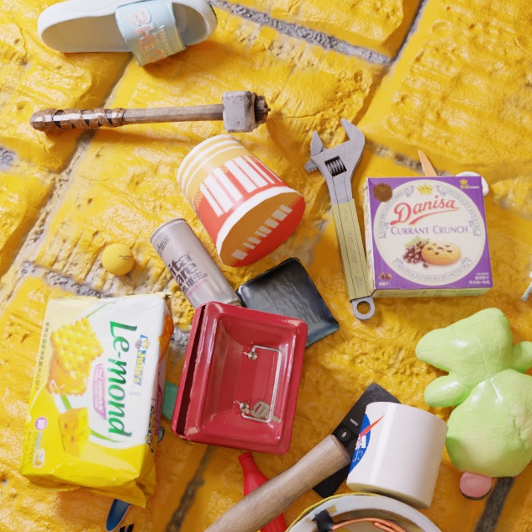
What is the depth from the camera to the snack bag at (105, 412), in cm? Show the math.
Edges: (159, 293), (134, 505)
True size across the line of sight ~ 24.8 cm
Size in pixels = sqrt((159 - 134)**2 + (505 - 293)**2) = 213 px
Focal length ~ 770 px
Distance = focal length * true size / size in pixels = 770 * 24.8 / 213 = 89.7 cm
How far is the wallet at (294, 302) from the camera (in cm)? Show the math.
Edges: (264, 272), (309, 346)
True size across the line of sight ~ 10.7 cm
Size in pixels = sqrt((309 - 264)**2 + (346 - 272)**2) = 87 px
Distance = focal length * true size / size in pixels = 770 * 10.7 / 87 = 94.7 cm
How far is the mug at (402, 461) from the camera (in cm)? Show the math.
Edges: (411, 406), (386, 495)
True size across the line of sight ~ 10.2 cm
Size in pixels = sqrt((411 - 386)**2 + (495 - 406)**2) = 92 px
Distance = focal length * true size / size in pixels = 770 * 10.2 / 92 = 85.4 cm
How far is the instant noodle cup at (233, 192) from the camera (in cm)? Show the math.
Edges: (208, 138), (273, 251)
True size across the line of sight ~ 16.0 cm
Size in pixels = sqrt((273 - 208)**2 + (251 - 138)**2) = 130 px
Distance = focal length * true size / size in pixels = 770 * 16.0 / 130 = 94.8 cm
